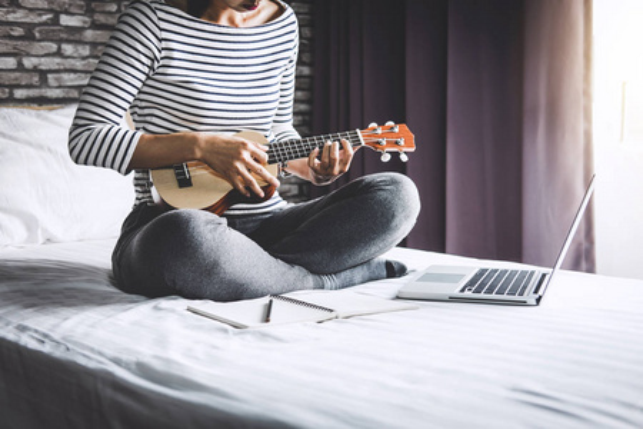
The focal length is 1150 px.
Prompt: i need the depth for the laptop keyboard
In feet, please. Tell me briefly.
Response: About 6.8 feet.

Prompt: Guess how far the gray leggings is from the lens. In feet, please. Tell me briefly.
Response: The depth is 7.4 feet.

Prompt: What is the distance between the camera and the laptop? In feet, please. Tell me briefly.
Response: Around 6.9 feet.

